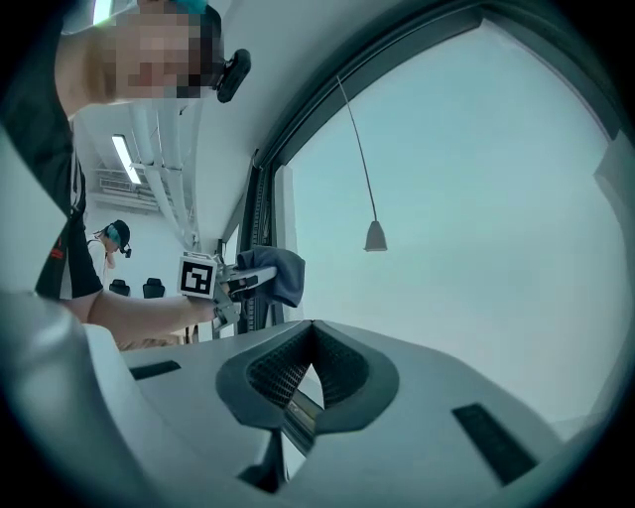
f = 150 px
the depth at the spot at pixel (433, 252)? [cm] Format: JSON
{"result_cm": 20}
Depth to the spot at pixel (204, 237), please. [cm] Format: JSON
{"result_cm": 162}
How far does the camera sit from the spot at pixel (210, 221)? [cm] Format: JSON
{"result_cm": 122}
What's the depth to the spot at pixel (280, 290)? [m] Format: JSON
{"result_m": 0.33}
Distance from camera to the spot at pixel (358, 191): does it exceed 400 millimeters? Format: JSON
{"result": false}
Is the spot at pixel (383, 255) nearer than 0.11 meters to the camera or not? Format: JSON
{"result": false}
